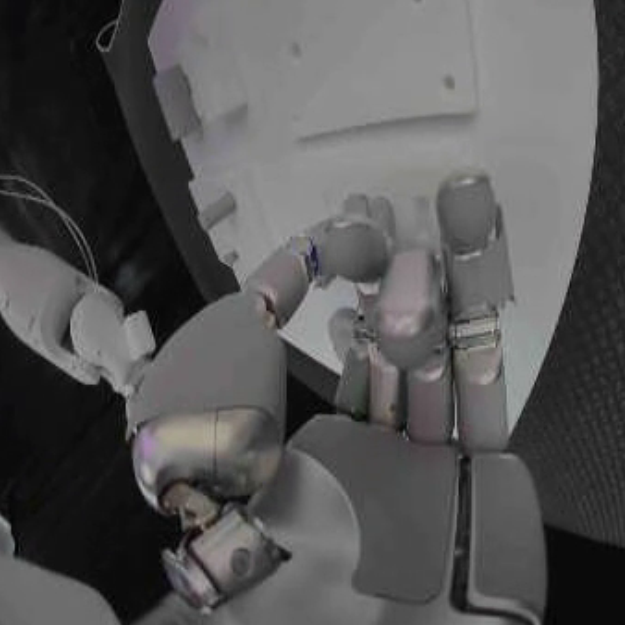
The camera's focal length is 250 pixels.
1. is point x=396, y=145 nearer to camera compared to point x=108, y=346
yep
2. Give the depth of point x=350, y=121 relative to the camera. Give it in millimetres.
110 mm
3. Which lies at a shorter distance from the camera: point x=309, y=339 or point x=522, y=137?
point x=522, y=137
